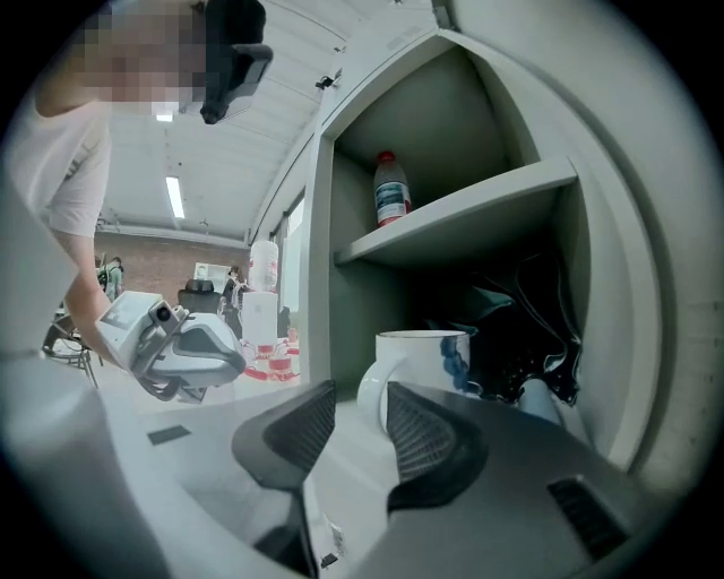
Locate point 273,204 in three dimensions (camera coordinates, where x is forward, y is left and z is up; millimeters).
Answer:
(2554, 1530, 1563)

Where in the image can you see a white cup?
[428, 360]

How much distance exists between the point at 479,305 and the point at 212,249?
15.857ft

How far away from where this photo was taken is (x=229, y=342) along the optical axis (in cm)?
14.1

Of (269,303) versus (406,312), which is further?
(269,303)

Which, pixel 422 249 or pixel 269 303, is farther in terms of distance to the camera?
pixel 269 303

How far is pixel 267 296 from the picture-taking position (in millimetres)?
1287

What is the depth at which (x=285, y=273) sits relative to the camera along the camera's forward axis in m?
2.548

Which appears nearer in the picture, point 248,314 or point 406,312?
point 406,312

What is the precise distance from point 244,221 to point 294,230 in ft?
6.147

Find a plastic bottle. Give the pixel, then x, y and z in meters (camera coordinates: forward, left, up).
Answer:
(390,190), at (0.255, -0.047, 0.172)

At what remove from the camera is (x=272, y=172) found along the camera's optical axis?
2.134m

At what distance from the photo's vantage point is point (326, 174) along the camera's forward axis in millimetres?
226

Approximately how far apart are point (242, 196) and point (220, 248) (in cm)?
159.7

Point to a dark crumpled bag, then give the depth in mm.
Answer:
(515, 322), 156 mm

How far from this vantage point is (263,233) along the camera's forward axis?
3.418 meters

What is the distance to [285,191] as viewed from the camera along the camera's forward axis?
7.508 feet

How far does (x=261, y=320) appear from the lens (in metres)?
1.227

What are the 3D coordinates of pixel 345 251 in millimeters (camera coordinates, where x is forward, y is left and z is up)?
(234, 23, 60)

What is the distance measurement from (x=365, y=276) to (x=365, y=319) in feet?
0.226
